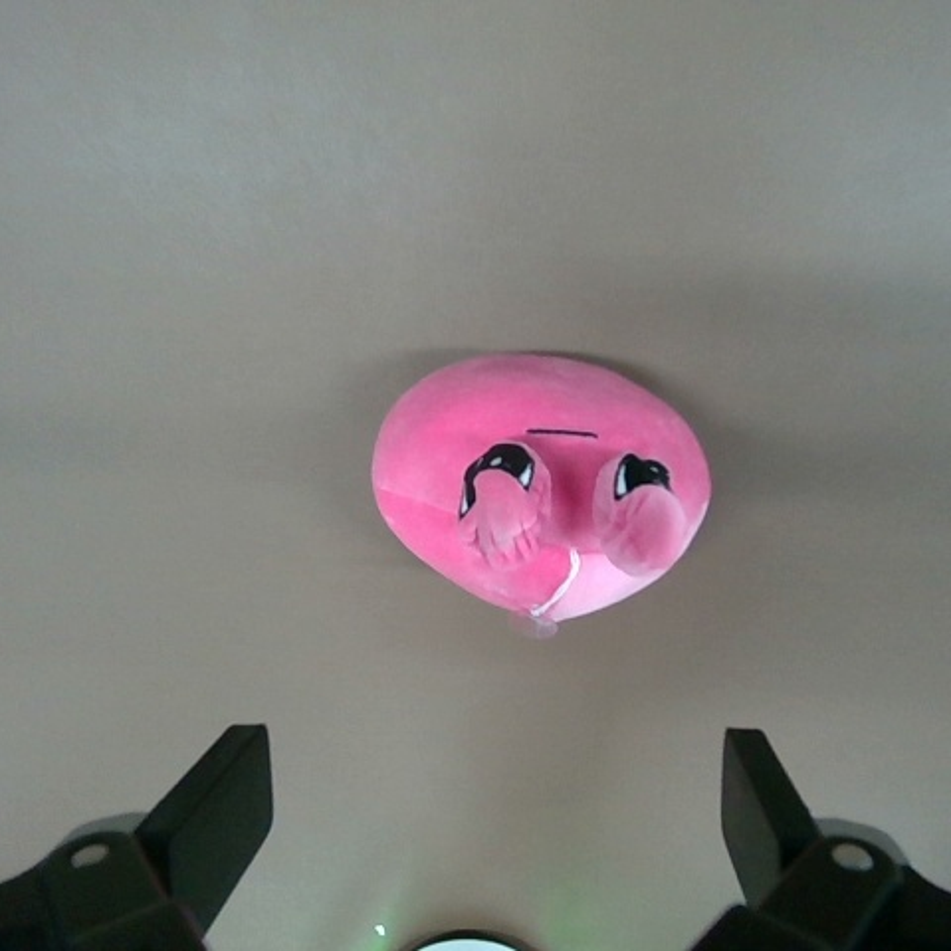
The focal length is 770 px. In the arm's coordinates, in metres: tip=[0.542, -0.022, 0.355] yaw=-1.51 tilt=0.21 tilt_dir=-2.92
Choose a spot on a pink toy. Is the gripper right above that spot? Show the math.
Pink toy: pixel (541, 480)
Spot straight below the gripper: (506, 518)
Offset right in the image ≈ 0.017 m
Offset up in the image ≈ 0.008 m
Image right, in the arm's axes = (cos(yaw), sin(yaw)) = (cos(-1.51), sin(-1.51)) = (0.061, -0.998)
Image up, in the arm's axes = (-sin(yaw), cos(yaw)) = (0.998, 0.061)
Move = offset right × image right + offset up × image up = 0.017 × (0.061, -0.998) + 0.008 × (0.998, 0.061) = (0.009, -0.016) m
Target = tip + move = (0.542, -0.022) + (0.009, -0.016) = (0.551, -0.038) m
Length of the move = √(0.009² + (-0.016)²) = 0.018 m
Lined up (within 0.02 m)? 0.018 < 0.02, so yes
